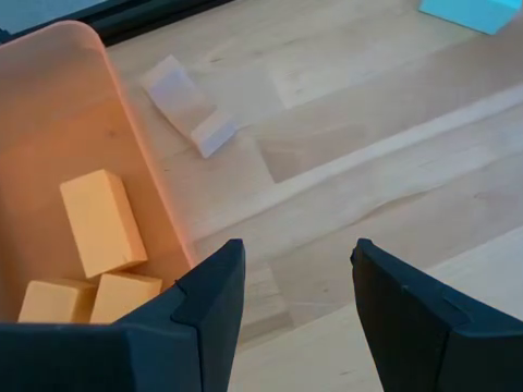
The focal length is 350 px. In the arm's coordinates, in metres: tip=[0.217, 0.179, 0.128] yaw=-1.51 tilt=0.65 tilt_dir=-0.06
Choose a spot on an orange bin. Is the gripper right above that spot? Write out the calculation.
Orange bin: at (32, 120)
Where the gripper would land: (261, 285)
Gap right in the image ~ -0.168 m
Gap up in the image ~ 0.116 m
Image right, in the arm's axes = (cos(yaw), sin(yaw)) = (cos(-1.51), sin(-1.51)) = (0.061, -0.998)
Image up, in the arm's axes = (-sin(yaw), cos(yaw)) = (0.998, 0.061)
Move = gap right * image right + gap up * image up = -0.168 * (0.061, -0.998) + 0.116 * (0.998, 0.061) = (0.106, 0.175) m
Target = tip + move = (0.217, 0.179) + (0.106, 0.175) = (0.323, 0.354) m
Length of the move = sqrt(0.106**2 + 0.175**2) = 0.205 m
Lined up (within 0.02 m)? 0.205 >= 0.02, so no
